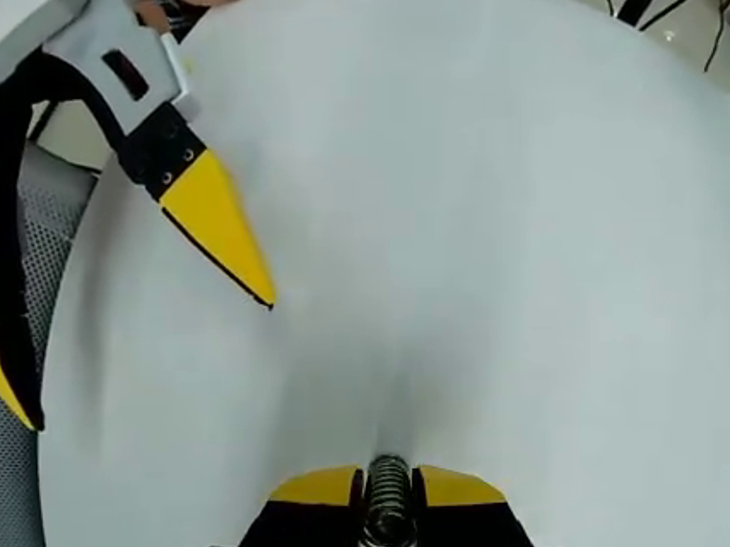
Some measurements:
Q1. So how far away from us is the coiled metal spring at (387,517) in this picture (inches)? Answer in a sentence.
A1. Its depth is about 3.2 inches.

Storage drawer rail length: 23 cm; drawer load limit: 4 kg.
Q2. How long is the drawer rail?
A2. The drawer rail is 23 cm long.

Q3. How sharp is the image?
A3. Somewhat soft and slightly blurry.

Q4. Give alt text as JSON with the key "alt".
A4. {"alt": "Wrist camera view of yellow-tipped gripper fingers over a pale rounded tabletop"}

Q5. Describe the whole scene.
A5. A pale, rounded tabletop fills most of the view. Two yellow-tipped black jaws hold a coiled metal piece at the bottom edge, and another gripper with yellow-tipped fingers reaches in from the upper left. Grey mesh material is visible at the left edge, and dark cables at the upper right.

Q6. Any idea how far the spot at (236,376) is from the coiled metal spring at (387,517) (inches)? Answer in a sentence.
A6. I'd say 3.5 inches.

